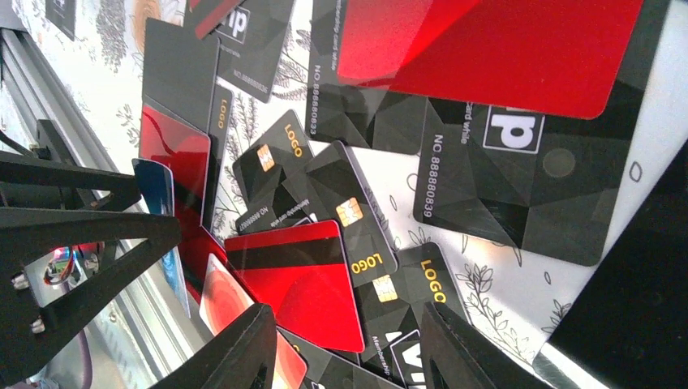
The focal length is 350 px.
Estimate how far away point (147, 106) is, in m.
0.233
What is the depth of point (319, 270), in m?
0.148
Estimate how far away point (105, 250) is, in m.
0.292
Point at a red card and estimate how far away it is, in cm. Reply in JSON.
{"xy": [524, 54], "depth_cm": 9.3}
